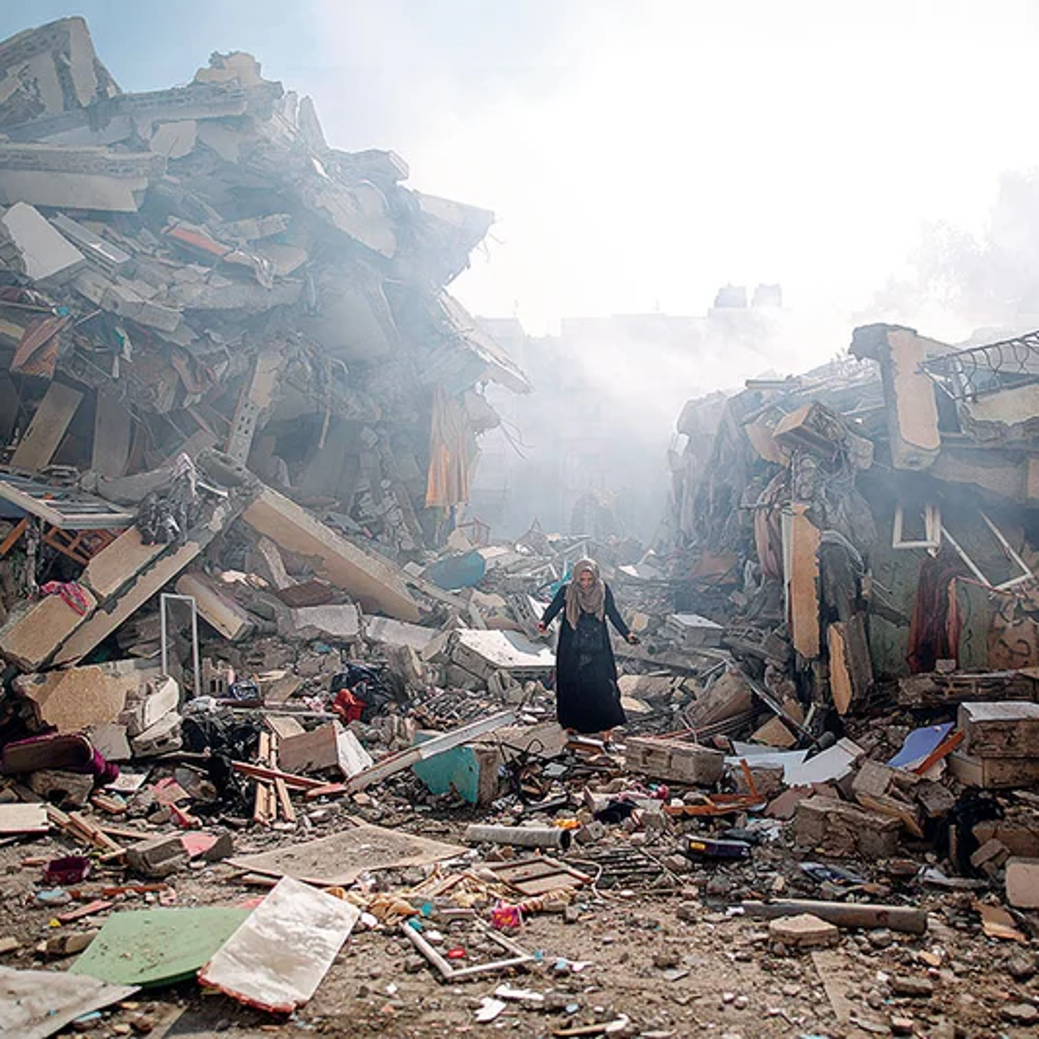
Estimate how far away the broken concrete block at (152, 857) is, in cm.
464.8
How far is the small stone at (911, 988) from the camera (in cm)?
342.2
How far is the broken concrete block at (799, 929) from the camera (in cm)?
387.9
